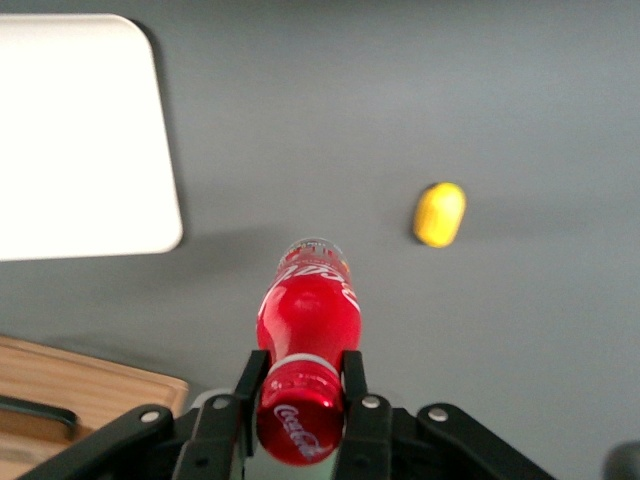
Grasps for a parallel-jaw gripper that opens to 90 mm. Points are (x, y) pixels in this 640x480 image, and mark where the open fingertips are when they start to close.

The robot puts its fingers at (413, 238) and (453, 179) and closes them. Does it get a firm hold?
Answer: Yes

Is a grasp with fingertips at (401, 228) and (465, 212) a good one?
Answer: Yes

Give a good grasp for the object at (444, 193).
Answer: [[404, 207], [466, 214]]

